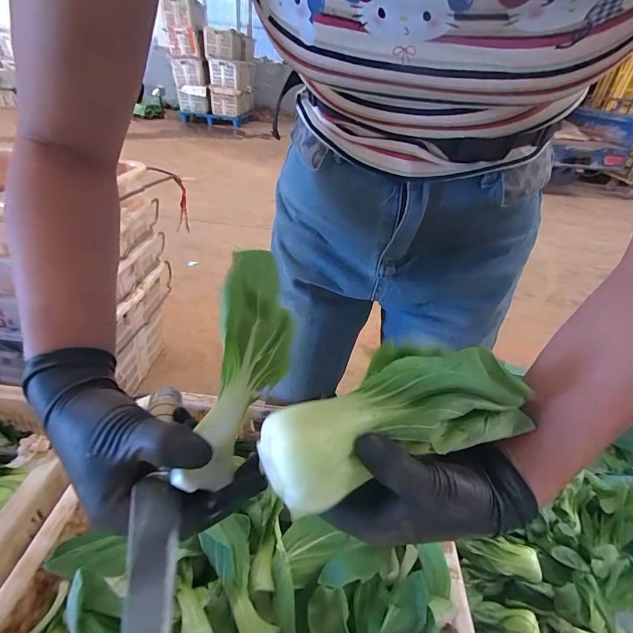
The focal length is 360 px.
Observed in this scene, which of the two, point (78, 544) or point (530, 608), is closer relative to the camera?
point (78, 544)

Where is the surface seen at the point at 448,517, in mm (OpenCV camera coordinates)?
(75, 114, 205)

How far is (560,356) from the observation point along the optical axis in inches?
10.16

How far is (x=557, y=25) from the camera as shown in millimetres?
189

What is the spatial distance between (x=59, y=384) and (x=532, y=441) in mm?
297

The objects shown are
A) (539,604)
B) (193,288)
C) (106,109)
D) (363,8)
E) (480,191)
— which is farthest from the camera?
(193,288)

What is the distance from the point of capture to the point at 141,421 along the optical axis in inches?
7.81

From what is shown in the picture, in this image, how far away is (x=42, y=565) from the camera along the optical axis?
0.385m

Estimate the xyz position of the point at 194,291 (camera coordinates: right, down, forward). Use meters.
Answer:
(-0.682, -0.140, 2.009)

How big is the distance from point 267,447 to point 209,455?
0.042m

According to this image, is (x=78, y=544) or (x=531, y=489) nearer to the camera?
(x=531, y=489)

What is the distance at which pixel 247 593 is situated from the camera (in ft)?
1.331

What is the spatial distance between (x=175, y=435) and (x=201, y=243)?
7.565 feet

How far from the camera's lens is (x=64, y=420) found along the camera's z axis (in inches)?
8.05

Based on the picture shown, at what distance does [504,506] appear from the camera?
0.708 ft

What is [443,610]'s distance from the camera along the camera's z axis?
361mm

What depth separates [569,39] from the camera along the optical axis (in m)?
0.194

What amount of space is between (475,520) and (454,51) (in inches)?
10.80

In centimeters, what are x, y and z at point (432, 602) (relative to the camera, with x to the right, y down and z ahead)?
(11.9, 29.3, 36.9)

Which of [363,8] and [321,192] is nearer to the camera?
[363,8]

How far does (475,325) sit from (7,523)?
61.0 cm

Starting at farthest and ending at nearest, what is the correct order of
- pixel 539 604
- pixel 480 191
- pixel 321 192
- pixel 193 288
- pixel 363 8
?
pixel 193 288, pixel 539 604, pixel 321 192, pixel 480 191, pixel 363 8

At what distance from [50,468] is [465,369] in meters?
0.543
